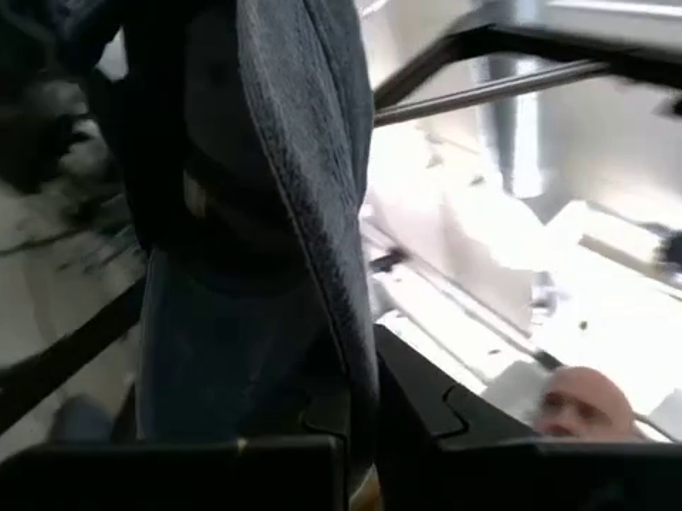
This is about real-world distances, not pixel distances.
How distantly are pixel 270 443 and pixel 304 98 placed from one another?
0.065 metres

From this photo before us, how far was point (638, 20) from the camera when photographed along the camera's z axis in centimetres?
195.9

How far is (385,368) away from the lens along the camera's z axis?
8.2cm

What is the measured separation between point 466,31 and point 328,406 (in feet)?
2.514

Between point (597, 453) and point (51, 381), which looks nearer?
point (597, 453)

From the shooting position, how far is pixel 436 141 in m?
3.475

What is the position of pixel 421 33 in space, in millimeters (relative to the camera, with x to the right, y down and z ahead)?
(479, -1340, 2814)

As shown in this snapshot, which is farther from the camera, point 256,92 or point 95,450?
point 256,92

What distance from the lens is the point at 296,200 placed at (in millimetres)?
77

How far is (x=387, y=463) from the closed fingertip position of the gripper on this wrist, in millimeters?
34

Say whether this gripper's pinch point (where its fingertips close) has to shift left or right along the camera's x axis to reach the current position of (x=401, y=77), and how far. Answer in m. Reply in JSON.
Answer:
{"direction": "right", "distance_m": 0.090}

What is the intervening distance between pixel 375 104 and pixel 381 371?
67.2 centimetres

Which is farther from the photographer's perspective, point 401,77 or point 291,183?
point 401,77

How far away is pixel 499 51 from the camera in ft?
2.292

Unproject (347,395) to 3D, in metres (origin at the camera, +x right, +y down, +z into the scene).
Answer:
(0.001, 0.022, 0.072)

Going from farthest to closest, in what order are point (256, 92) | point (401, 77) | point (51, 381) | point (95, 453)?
point (401, 77) > point (51, 381) > point (256, 92) > point (95, 453)

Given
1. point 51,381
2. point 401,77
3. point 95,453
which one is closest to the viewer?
point 95,453

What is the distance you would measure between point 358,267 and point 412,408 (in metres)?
0.030

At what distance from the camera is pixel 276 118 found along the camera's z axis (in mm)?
74

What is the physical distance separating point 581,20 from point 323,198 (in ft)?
8.283

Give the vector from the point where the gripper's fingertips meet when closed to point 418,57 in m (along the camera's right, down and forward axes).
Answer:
(0.117, -0.330, 0.620)

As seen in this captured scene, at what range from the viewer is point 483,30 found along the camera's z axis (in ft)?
2.300

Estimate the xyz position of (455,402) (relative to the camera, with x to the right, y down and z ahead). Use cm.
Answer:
(1.7, 2.2, 6.8)

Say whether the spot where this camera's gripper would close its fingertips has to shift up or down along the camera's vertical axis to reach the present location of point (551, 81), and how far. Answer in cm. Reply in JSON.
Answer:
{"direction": "up", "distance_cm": 24.8}

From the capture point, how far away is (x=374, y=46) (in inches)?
126.26

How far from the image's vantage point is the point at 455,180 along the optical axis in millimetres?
3525

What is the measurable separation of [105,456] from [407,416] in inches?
1.77
